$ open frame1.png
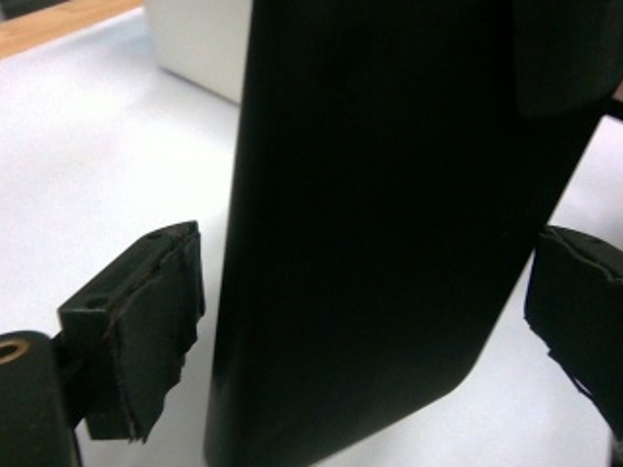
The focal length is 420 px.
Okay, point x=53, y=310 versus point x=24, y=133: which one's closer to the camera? It looks like point x=53, y=310 is nearer.
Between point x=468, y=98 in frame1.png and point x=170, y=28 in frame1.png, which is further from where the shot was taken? It's point x=170, y=28 in frame1.png.
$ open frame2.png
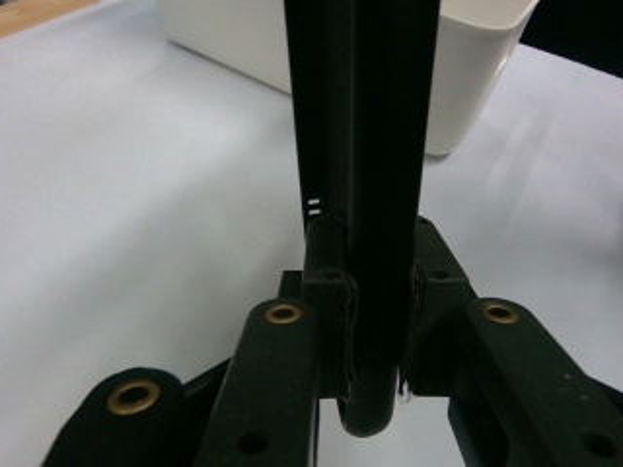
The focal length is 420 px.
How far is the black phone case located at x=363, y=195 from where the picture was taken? It's about 71 millimetres away.
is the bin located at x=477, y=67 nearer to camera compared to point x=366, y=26 Nope.
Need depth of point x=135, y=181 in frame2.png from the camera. I'd estimate 258 millimetres.
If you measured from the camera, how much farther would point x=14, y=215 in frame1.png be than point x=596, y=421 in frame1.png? Looks like 49 millimetres.
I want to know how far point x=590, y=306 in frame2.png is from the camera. Depth: 222 millimetres.
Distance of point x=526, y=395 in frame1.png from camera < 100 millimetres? Nope.
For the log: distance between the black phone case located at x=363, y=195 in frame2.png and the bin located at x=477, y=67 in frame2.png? I'd say 202 millimetres.
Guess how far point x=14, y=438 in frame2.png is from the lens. Looks like 166 millimetres.
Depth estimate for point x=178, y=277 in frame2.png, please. Somewhere near 217 millimetres.
